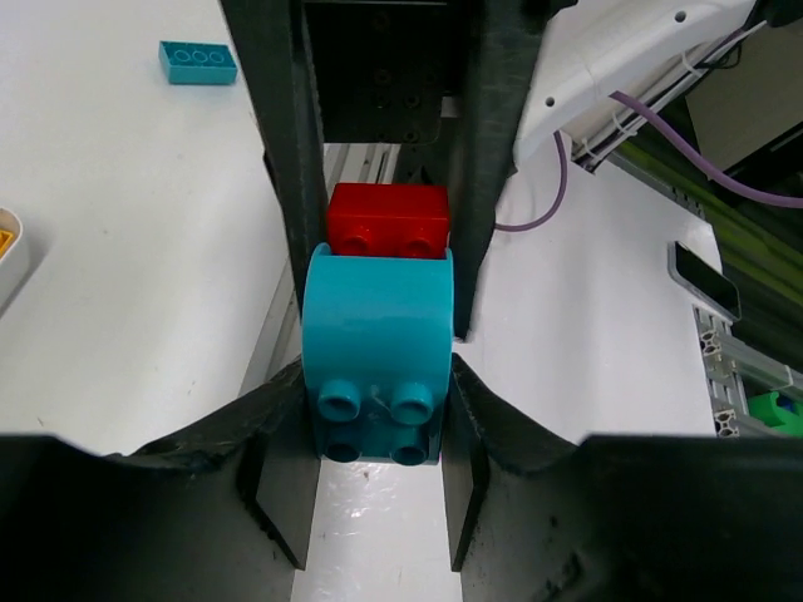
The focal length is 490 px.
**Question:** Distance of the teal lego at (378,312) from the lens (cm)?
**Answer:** 11 cm

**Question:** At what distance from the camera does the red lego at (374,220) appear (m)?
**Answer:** 0.13 m

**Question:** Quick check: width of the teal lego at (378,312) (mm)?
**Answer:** 33 mm

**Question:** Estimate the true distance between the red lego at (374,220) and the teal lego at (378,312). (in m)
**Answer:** 0.03 m

